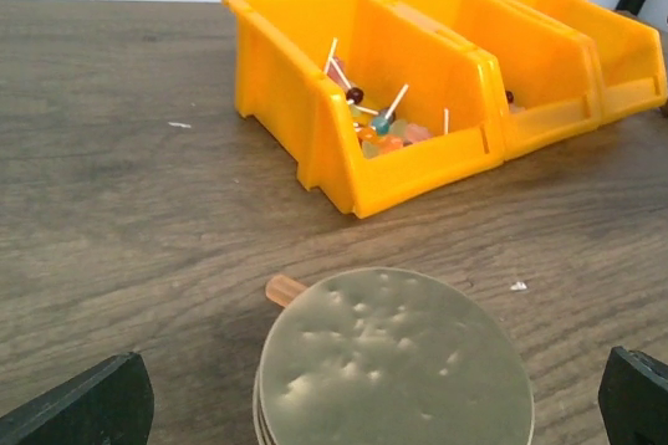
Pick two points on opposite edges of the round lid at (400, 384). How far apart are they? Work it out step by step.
Physical size ≈ 8.0 cm
Edge pixels: (258, 384), (529, 384)
Size in pixels = 529 − 258 = 271 px
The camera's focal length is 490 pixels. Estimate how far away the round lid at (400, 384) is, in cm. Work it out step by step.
Distance = focal length × physical size / size in pixels = 490 × 8.0 / 271 = 14.5 cm
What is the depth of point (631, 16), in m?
0.775
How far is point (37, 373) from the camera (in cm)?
19.2
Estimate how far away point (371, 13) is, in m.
0.372
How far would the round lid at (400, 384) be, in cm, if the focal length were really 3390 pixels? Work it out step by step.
Distance = focal length × physical size / size in pixels = 3390 × 8.0 / 271 = 100.1 cm
